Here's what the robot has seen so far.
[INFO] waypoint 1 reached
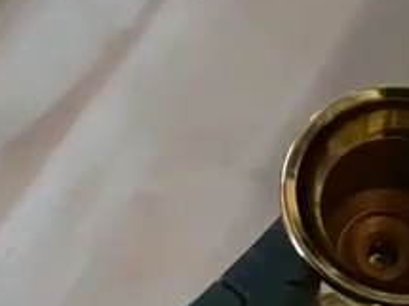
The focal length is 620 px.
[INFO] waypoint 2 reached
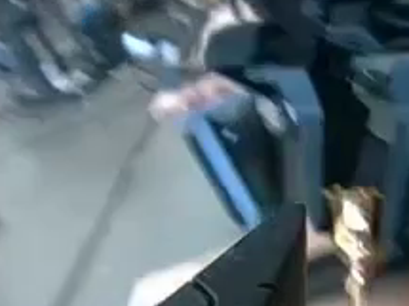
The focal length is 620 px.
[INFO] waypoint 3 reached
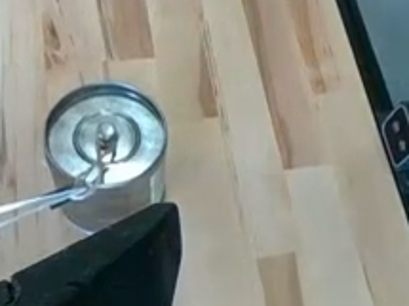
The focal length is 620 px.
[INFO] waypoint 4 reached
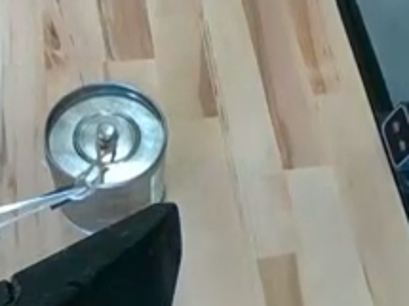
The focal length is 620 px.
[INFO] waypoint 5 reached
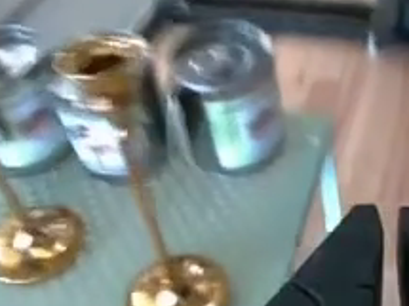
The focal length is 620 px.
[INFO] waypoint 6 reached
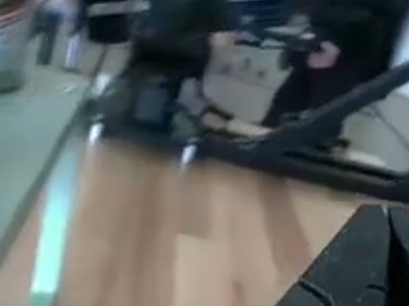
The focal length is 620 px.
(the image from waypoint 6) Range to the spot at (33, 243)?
502 millimeters

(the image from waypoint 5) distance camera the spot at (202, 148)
469 millimeters

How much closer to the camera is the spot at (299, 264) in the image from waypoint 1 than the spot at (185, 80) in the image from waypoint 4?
465 millimeters

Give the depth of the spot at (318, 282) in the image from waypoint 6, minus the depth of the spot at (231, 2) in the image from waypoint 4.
-515 millimeters

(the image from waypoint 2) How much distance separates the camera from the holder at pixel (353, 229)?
251 millimeters

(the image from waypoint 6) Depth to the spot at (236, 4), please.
567 millimeters

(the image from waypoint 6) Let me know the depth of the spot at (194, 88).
765 millimeters

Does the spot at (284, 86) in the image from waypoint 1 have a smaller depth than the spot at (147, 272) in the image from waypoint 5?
yes

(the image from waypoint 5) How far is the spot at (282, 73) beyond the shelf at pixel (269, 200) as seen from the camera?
350 millimeters

